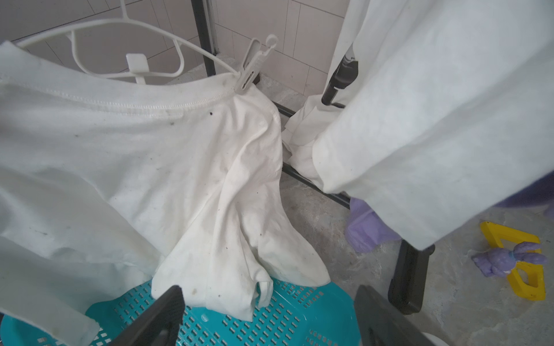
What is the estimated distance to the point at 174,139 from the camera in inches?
9.08

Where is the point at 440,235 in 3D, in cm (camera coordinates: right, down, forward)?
(13.0, 3.7, 14.6)

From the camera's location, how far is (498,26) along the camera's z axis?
2.73 inches

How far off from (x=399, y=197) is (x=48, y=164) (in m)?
0.299

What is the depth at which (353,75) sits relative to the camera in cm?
29.7

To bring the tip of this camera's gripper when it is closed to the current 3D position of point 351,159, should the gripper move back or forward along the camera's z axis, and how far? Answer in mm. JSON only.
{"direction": "forward", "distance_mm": 30}

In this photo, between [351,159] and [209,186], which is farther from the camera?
[209,186]

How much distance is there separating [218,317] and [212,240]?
5.17 inches

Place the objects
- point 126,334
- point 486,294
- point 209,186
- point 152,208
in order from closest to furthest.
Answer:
point 126,334 → point 152,208 → point 209,186 → point 486,294

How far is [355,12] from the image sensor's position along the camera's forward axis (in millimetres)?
336

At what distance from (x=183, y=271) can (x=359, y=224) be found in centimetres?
30.0

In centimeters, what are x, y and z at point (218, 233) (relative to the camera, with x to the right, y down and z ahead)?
(-6.7, 6.4, 26.4)

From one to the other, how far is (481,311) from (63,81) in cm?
63.6

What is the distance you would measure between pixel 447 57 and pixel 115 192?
0.943 ft

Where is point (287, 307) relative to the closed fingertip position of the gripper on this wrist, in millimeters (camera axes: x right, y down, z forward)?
(32, 141, 226)

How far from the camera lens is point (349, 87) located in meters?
0.318

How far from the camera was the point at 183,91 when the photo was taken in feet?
0.718

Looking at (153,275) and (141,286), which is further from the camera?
(141,286)

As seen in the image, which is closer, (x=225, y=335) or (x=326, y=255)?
(x=225, y=335)

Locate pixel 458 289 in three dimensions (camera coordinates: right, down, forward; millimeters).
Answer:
(344, 179, 350)

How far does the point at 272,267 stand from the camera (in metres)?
0.283

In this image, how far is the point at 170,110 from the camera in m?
0.213

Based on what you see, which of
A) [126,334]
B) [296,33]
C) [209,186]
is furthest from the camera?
[296,33]

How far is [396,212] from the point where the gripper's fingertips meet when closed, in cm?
11.7

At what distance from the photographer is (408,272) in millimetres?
331

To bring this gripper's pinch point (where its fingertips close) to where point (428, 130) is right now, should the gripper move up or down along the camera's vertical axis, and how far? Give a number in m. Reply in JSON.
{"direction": "up", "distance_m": 0.075}

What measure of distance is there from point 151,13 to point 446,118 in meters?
0.767
